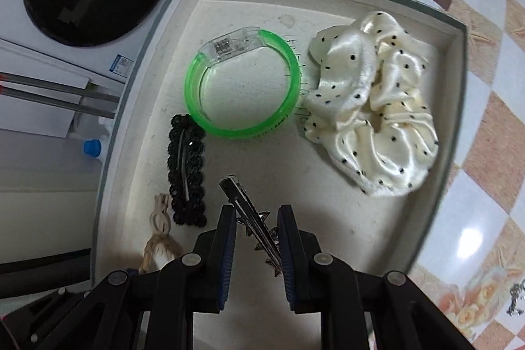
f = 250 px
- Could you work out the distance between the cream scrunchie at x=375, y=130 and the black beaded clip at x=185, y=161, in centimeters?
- About 12.2 cm, straight-line.
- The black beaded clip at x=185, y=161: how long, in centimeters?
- Somewhere around 7.9 cm.
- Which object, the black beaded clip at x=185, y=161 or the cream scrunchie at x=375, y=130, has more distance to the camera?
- The black beaded clip is the more distant one.
